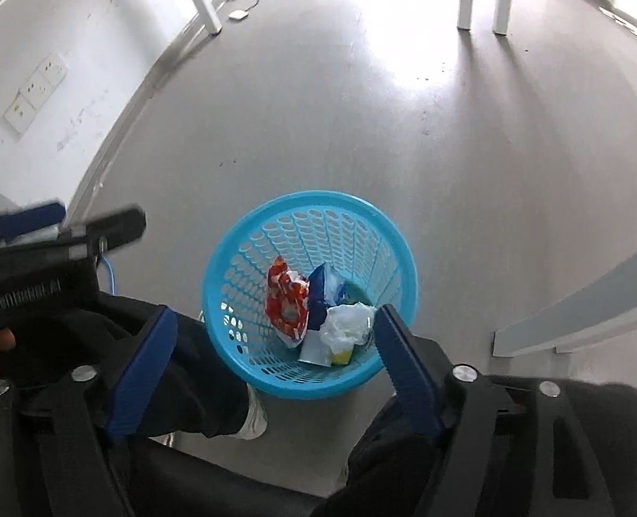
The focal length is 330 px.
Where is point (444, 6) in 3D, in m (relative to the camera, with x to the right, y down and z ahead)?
(0.560, -0.988, 0.945)

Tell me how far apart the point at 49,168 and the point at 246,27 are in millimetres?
939

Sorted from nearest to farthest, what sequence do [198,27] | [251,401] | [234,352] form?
[234,352] → [251,401] → [198,27]

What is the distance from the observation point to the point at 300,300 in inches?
19.38

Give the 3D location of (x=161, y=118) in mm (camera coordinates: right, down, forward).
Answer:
(-510, -458, 906)

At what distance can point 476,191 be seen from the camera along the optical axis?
659 mm

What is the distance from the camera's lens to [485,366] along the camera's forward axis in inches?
20.81

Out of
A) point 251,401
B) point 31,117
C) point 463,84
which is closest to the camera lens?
point 251,401

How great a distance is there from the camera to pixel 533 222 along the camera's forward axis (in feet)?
1.999

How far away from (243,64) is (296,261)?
2.609 ft

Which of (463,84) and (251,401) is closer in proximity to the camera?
(251,401)

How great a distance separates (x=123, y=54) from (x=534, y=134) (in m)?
1.293

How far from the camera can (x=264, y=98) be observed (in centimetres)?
85.9

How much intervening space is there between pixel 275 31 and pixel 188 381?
1.201 metres

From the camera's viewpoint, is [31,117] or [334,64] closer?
[31,117]

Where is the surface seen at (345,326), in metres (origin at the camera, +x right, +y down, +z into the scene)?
(0.043, 0.108, 0.506)

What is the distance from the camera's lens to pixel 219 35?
41.56 inches

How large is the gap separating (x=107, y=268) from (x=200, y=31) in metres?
1.099

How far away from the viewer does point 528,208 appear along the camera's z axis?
0.623 m

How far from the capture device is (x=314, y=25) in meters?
0.980

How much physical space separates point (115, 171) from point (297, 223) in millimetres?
744

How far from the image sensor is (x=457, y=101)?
0.757 m

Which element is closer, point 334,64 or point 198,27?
point 334,64
